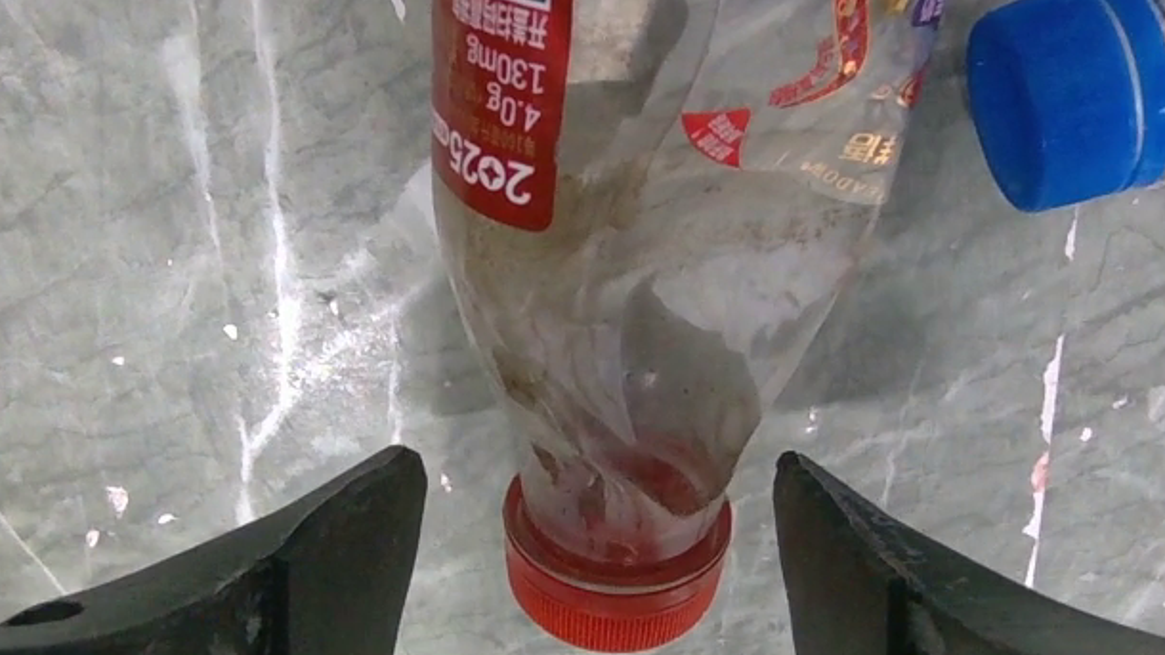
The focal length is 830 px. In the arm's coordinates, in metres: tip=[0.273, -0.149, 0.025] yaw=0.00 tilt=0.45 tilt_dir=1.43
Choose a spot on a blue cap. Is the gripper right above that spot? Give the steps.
Blue cap: pixel (1074, 67)
Spot straight below the gripper: (596, 464)
Error right in the picture ≈ 0.060 m
Error up in the picture ≈ 0.070 m
Picture right, in the arm's axes = (cos(yaw), sin(yaw)) = (cos(0.00), sin(0.00)) = (1.000, 0.000)
Picture up, in the arm's axes = (-sin(yaw), cos(yaw)) = (0.000, 1.000)
Move = error right × picture right + error up × picture up = 0.060 × (1.000, 0.000) + 0.070 × (0.000, 1.000) = (0.060, 0.070) m
New position = tip + move = (0.273, -0.149) + (0.060, 0.070) = (0.333, -0.079) m
Distance to move = √(0.060² + 0.070²) = 0.092 m
Lined up (within 0.02 m)? 0.092 ≥ 0.02, so no
